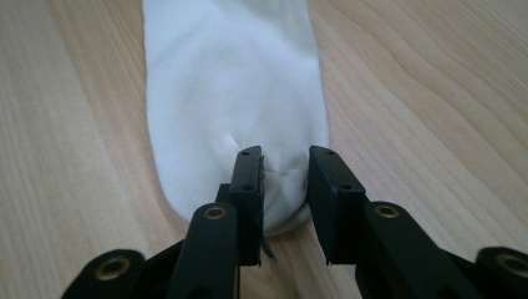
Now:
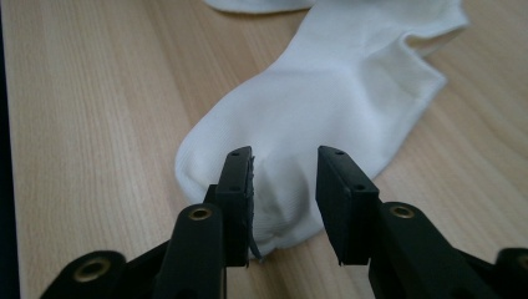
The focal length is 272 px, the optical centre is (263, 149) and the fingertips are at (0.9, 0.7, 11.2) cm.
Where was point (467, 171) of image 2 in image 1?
[378, 109]
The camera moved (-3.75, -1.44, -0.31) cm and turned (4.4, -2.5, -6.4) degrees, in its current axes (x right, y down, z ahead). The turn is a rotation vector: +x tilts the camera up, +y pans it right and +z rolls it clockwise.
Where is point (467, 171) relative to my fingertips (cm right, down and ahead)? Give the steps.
Same point in image 1: (378, 109)
Lens distortion: small
With the camera's turn undone = (378, 109) rotated by (-4.4, 2.5, 6.4) degrees = (394, 143)
Disparity in x = 394 - 467 = -73 px
Pixels from centre = 394 - 263 = 131 px
Depth = (focal length * move right - pixels from centre * move ahead) / disparity = (272 * (-3.75) - 131 * (-0.31)) / (-73) = (-1020 - (-40.61)) / (-73) = -979.39 / (-73) = 13.4 cm
Right of the camera: about 10.2 cm
Down from the camera: about 1.1 cm
From the fingertips = (right, down, depth) - fingertips = (10.2, 1.1, 13.4) - (0.9, 0.7, 11.2) = (9.3, 0.4, 2.2) cm
Between the fingers? no
